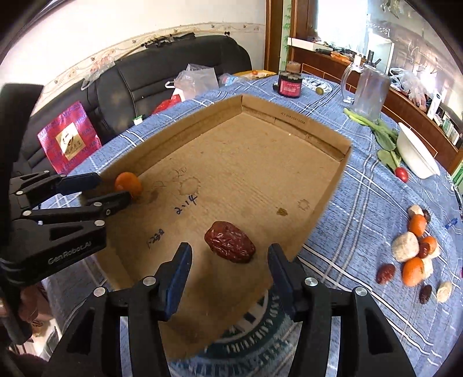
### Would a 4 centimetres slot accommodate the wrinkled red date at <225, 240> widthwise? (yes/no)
Yes

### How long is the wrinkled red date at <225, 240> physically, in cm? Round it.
Approx. 4 centimetres

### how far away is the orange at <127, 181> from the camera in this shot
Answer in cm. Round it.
Approx. 17 centimetres

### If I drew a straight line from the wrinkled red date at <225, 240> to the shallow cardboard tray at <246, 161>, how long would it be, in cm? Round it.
Approx. 12 centimetres

